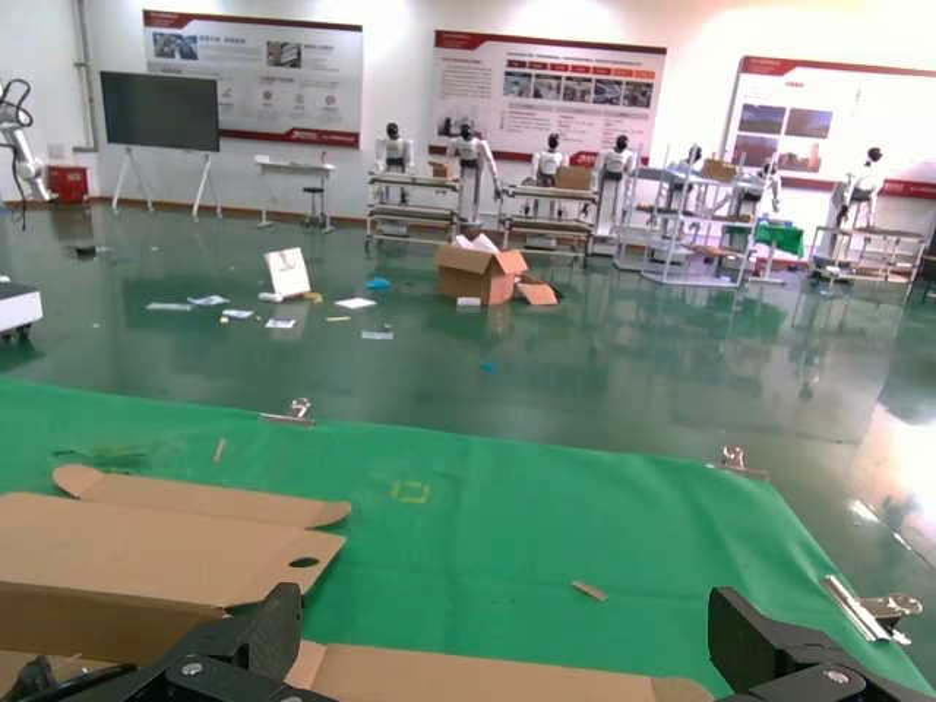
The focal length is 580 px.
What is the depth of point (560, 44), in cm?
535.0
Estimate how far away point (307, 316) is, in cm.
384.3
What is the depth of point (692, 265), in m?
5.616
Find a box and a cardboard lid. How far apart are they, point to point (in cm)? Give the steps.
Box: pixel (470, 274), depth ≈ 425.6 cm
Cardboard lid: pixel (82, 481), depth ≈ 58.7 cm
Gap across the image ≈ 82.9 cm
Depth gap = 425.6 − 58.7 = 366.9 cm
Straight-line distance = √(gap across the image² + depth gap²) = √(82.9² + 366.9²) = 376.1 cm
